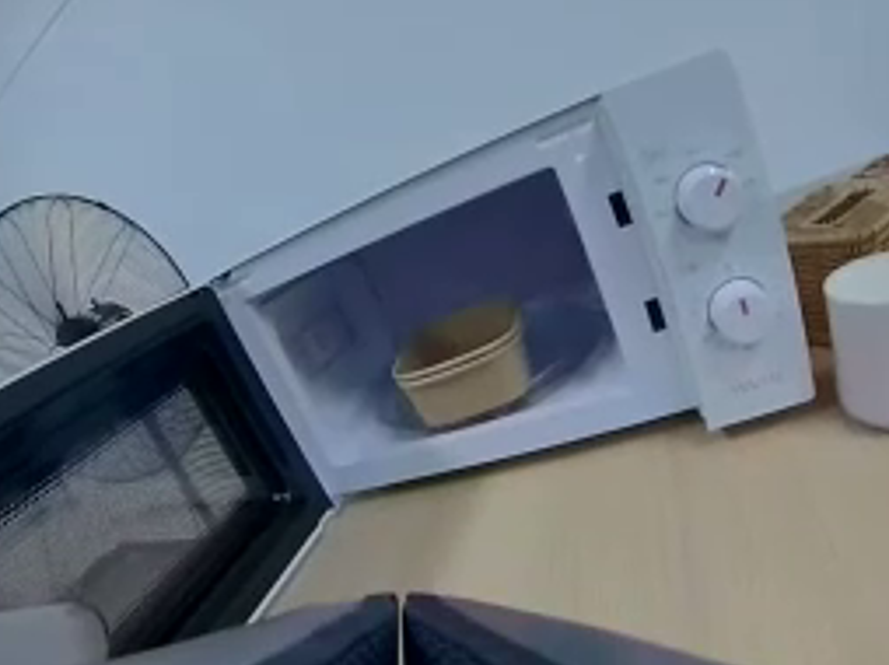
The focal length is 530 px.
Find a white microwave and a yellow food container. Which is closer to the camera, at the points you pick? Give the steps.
White microwave: pixel (677, 257), depth: about 31.6 cm
Yellow food container: pixel (467, 369), depth: about 43.3 cm
Depths: 31.6 < 43.3
Closer: white microwave
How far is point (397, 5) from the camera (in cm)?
104.7
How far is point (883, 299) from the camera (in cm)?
24.9
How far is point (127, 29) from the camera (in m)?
1.401
